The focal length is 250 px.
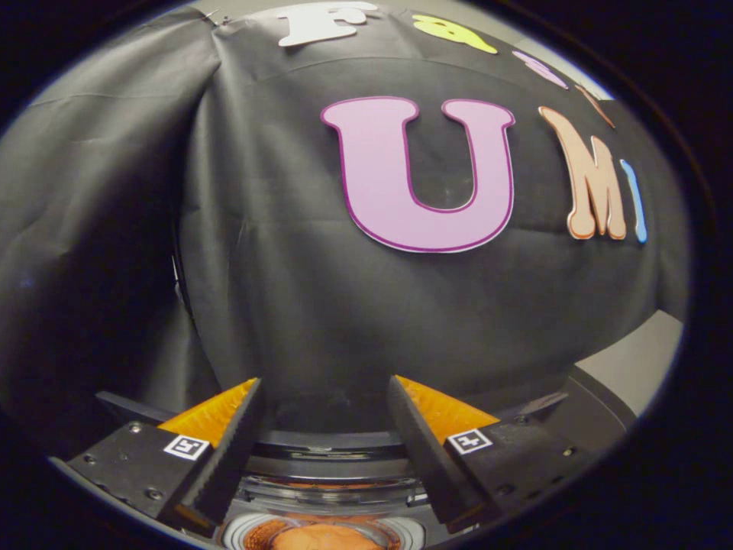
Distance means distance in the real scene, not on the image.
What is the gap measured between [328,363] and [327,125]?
43.3 centimetres

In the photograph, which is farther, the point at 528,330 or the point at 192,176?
the point at 528,330

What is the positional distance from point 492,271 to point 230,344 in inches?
16.82

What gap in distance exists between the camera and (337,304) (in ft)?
1.201

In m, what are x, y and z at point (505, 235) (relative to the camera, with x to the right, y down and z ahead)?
(0.220, -0.071, 0.345)

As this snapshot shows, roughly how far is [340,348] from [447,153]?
1.252 ft

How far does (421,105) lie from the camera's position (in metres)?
0.301

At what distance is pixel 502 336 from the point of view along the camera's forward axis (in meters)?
0.379

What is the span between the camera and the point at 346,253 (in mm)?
357

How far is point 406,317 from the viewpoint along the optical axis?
0.374 metres

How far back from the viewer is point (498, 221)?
0.340m

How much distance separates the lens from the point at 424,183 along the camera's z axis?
338 millimetres

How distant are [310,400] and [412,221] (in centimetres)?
37.1

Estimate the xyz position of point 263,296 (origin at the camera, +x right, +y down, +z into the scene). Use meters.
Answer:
(-0.154, 0.036, 0.350)

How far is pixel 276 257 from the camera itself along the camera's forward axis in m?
0.348

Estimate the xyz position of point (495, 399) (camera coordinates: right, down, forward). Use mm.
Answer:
(265, 270, 387)

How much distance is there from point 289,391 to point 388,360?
179 millimetres

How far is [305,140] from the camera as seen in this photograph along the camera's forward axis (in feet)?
1.064

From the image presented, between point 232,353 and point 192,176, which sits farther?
point 232,353

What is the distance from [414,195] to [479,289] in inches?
7.40
